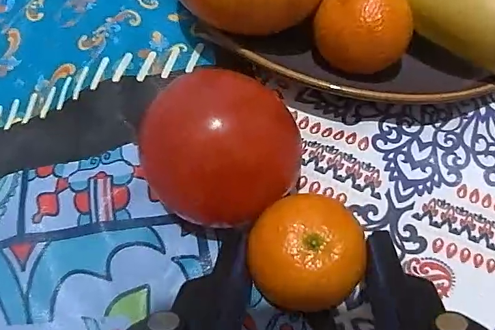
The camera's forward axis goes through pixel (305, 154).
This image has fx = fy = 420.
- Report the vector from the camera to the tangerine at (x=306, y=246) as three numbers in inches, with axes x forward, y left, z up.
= (4.2, 0.0, -1.1)
